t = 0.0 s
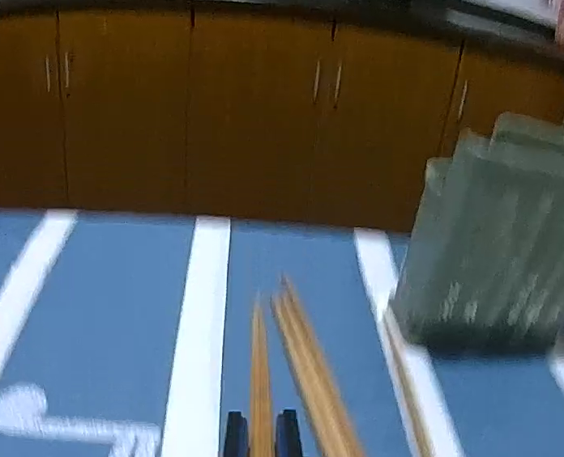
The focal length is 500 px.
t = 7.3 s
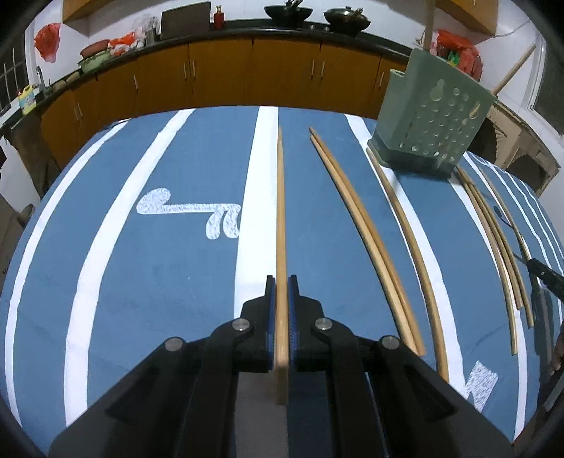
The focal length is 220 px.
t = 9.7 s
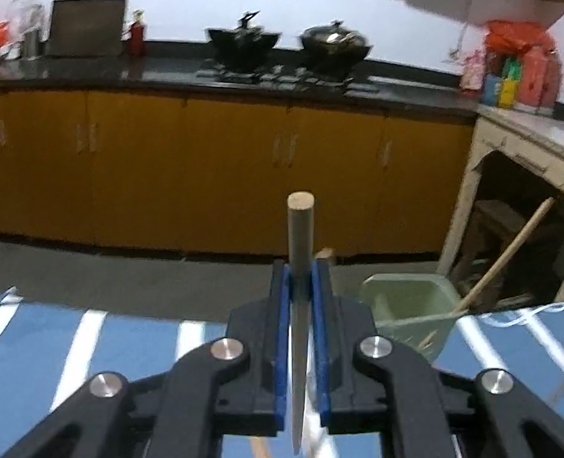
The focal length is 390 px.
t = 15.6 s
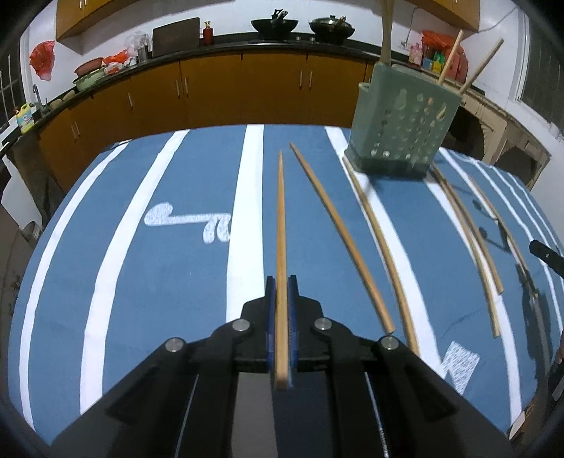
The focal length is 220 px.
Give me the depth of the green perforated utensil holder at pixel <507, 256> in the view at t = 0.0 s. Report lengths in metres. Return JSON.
{"estimate_m": 0.28}
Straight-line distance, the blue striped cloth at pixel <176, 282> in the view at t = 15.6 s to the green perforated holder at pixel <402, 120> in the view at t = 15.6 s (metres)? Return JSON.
{"estimate_m": 0.28}
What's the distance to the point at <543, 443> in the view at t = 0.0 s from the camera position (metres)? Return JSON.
{"estimate_m": 0.25}
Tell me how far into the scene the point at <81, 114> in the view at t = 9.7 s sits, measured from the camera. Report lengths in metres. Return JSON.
{"estimate_m": 1.29}
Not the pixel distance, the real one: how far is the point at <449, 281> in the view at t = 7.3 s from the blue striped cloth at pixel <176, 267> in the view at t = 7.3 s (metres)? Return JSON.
{"estimate_m": 0.21}
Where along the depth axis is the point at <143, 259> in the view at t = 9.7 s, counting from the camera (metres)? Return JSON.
{"estimate_m": 1.65}
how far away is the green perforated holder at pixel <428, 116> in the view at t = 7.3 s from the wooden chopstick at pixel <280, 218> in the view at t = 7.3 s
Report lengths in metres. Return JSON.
{"estimate_m": 0.19}
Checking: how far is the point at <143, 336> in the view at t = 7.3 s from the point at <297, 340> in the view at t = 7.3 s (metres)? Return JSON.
{"estimate_m": 0.10}
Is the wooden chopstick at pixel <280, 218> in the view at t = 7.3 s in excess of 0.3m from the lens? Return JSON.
{"estimate": false}
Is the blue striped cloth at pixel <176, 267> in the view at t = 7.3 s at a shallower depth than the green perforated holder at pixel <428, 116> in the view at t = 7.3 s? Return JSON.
{"estimate": true}
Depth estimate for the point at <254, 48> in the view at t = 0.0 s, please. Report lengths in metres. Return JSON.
{"estimate_m": 1.31}
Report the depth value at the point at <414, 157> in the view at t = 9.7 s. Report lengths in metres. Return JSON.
{"estimate_m": 1.53}
